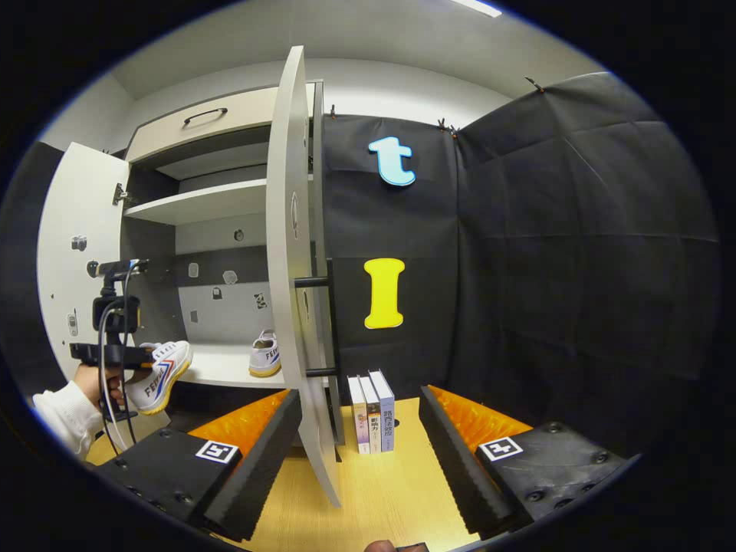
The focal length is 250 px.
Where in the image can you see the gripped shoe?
[162, 375]

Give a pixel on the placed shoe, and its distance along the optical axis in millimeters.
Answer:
(264, 353), 472 millimeters

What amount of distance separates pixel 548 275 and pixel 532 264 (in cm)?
7.9

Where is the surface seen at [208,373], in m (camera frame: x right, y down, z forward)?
(-0.366, 0.254, 0.438)

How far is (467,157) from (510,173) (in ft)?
0.983

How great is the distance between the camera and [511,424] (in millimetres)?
77

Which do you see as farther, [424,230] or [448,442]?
[424,230]

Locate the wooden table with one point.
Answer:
[395,491]

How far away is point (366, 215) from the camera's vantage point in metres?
0.958

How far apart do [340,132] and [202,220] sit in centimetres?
72.1

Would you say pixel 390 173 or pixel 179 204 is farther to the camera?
pixel 390 173

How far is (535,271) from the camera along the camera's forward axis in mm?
663

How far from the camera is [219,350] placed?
23.32 inches

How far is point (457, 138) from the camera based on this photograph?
99.5 cm

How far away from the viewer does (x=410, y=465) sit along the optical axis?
0.462m

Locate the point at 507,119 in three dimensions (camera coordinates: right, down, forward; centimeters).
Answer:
(54.6, -68.8, 64.9)

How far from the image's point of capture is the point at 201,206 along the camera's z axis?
0.485 metres

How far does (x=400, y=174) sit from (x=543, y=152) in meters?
0.601

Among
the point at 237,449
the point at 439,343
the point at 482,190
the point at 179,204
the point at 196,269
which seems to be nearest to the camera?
the point at 237,449

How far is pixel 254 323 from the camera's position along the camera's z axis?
0.699 meters
